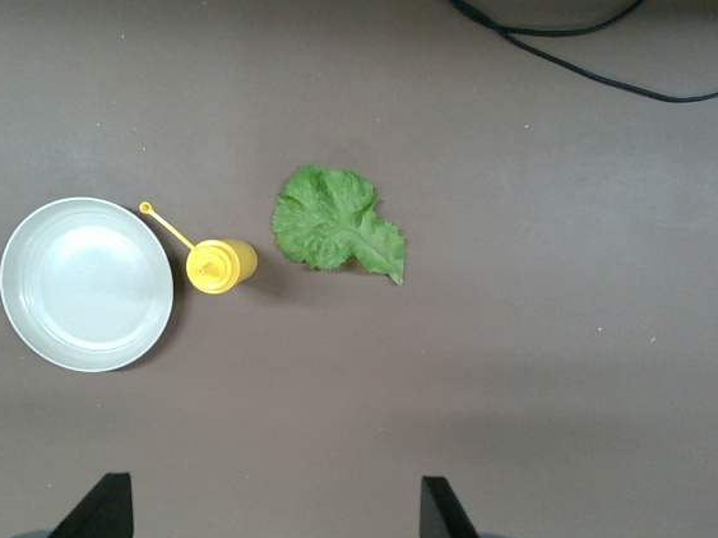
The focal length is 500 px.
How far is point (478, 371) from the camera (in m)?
0.585
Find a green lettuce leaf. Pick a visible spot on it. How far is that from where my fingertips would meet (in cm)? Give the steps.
Where the fingertips would meet: pixel (280, 487), depth ≈ 16.4 cm
Green lettuce leaf: pixel (328, 223), depth ≈ 55.6 cm
Ahead = object depth - fingertip depth = 55.6 - 16.4 = 39.2 cm
Right of the fingertips ≈ 2.8 cm
Down from the fingertips ≈ -15.5 cm
Total distance = √(ahead² + right² + down²) = √(39.2² + 2.8² + (-15.5)²) = 42.2 cm
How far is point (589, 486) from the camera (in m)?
0.600
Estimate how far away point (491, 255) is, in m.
0.568
